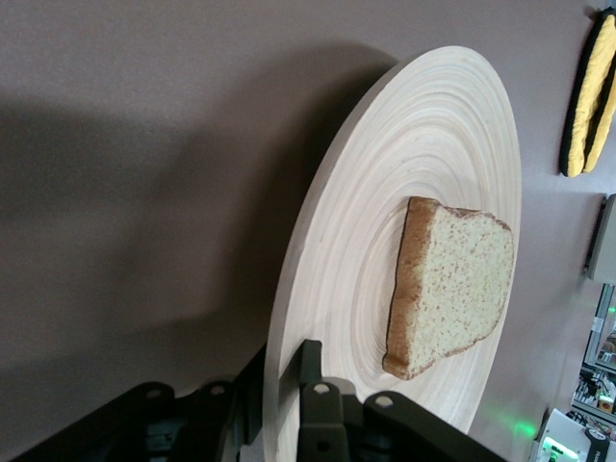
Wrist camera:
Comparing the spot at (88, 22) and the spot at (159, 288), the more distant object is the spot at (159, 288).
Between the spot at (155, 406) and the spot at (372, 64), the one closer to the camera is the spot at (155, 406).
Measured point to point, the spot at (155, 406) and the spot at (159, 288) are 51 mm apart.
